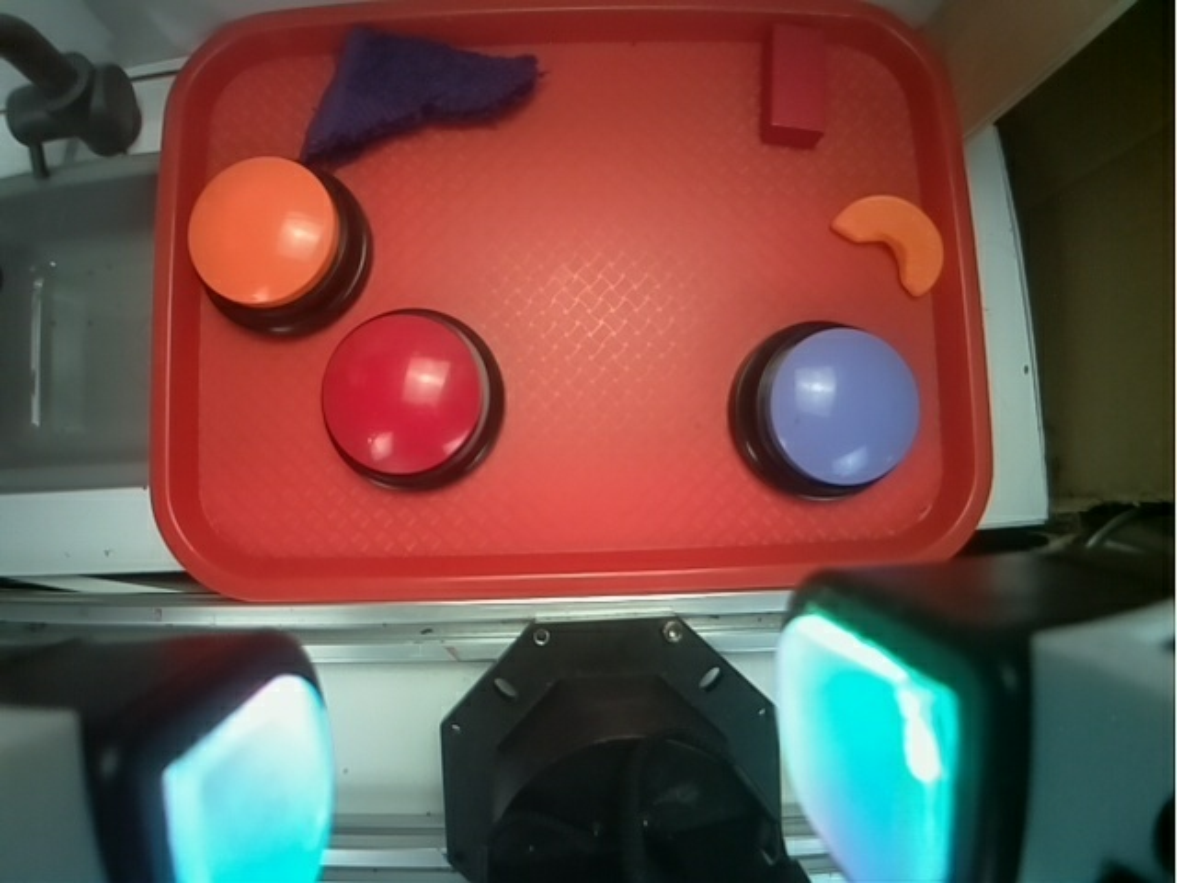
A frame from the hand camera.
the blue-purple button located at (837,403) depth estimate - 266 millimetres
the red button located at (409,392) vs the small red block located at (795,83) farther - The small red block
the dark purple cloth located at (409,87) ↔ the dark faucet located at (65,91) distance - 170 millimetres
